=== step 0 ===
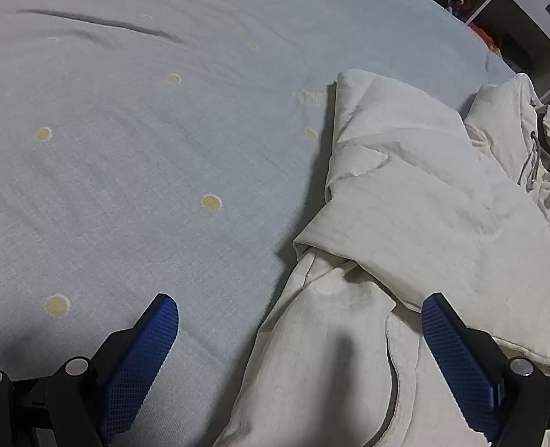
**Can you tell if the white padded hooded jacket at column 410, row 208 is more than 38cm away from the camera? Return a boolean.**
False

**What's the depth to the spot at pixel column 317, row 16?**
39.9cm

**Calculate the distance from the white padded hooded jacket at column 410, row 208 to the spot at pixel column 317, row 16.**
34.8cm

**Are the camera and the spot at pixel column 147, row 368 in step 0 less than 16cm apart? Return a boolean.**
True

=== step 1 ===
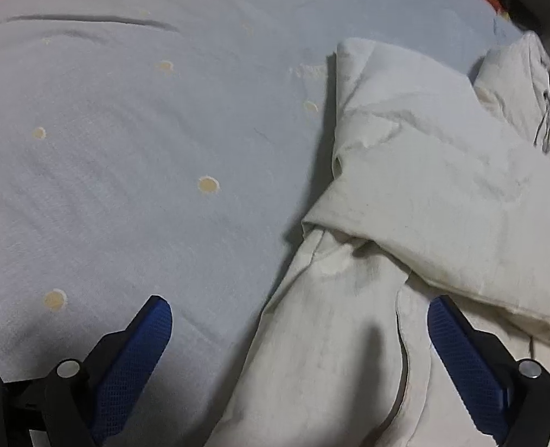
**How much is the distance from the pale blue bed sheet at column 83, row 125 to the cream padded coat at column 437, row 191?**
22.7cm

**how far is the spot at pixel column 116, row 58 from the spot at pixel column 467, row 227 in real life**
27.9cm

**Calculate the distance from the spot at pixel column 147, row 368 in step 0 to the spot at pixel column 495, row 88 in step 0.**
48.8cm

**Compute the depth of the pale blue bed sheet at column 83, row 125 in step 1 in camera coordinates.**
19.0cm

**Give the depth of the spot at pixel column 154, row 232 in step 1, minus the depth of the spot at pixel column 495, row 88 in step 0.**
-18.1cm

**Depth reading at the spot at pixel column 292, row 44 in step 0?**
33.5cm

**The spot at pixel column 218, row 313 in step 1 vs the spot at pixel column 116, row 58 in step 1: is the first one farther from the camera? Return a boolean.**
False

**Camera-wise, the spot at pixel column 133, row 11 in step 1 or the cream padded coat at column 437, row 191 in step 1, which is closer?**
The cream padded coat at column 437, row 191 in step 1

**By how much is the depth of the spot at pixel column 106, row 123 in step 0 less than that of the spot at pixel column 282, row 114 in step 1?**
4.4cm

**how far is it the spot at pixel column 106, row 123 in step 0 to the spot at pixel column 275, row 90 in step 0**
15.0cm

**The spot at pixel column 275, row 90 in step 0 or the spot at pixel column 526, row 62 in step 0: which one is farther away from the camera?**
The spot at pixel column 526, row 62 in step 0

